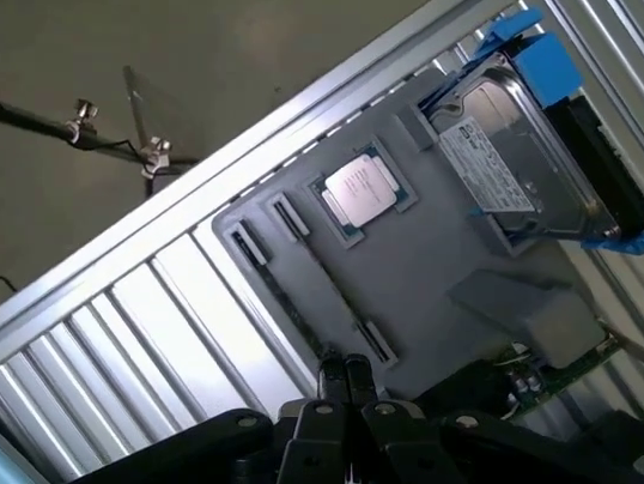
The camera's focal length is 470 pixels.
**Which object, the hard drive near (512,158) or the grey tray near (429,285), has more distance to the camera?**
the grey tray

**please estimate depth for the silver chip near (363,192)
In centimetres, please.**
33.5 cm

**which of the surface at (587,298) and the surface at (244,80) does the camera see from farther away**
the surface at (244,80)

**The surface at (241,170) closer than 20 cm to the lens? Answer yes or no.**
no

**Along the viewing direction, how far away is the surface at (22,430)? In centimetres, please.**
35.3 cm

